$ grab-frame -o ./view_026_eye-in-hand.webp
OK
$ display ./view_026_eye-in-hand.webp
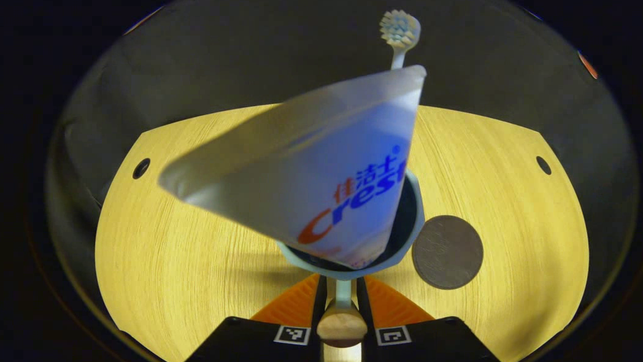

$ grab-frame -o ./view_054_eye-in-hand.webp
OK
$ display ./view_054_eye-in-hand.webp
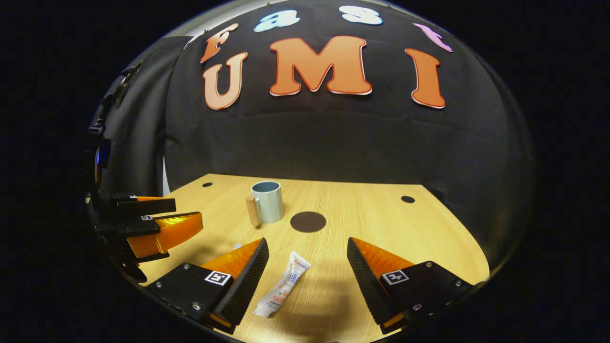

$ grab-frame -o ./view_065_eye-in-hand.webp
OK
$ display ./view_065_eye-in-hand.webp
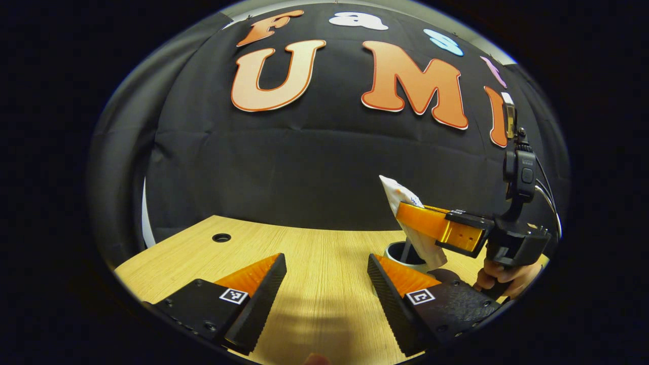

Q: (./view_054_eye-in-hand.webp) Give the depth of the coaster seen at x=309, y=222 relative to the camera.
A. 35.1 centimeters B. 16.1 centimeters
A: A. 35.1 centimeters
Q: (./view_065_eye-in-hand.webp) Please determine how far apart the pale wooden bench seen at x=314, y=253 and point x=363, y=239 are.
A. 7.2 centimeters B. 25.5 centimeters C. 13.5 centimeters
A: A. 7.2 centimeters
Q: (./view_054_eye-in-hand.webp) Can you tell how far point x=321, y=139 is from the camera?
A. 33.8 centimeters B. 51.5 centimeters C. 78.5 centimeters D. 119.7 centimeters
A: B. 51.5 centimeters
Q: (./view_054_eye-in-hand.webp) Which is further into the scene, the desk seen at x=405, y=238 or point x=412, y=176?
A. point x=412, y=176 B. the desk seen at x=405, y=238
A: A. point x=412, y=176
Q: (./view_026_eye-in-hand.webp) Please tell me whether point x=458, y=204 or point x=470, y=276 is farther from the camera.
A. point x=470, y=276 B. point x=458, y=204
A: B. point x=458, y=204
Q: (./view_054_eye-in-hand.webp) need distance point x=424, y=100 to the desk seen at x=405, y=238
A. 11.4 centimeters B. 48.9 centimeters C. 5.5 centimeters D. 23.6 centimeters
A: B. 48.9 centimeters
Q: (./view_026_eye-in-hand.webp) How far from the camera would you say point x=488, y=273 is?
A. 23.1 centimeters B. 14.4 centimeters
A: B. 14.4 centimeters
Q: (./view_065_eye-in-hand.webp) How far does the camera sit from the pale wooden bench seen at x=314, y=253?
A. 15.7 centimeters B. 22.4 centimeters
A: A. 15.7 centimeters
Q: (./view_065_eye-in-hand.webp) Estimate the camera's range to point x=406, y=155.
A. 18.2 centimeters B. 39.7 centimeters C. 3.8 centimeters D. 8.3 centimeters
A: A. 18.2 centimeters
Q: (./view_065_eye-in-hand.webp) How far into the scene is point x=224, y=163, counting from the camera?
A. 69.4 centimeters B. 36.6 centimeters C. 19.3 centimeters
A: C. 19.3 centimeters
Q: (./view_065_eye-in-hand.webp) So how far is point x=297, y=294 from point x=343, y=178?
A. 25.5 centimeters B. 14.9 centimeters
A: B. 14.9 centimeters
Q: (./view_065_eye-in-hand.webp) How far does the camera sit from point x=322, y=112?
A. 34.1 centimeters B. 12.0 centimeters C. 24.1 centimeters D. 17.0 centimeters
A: D. 17.0 centimeters
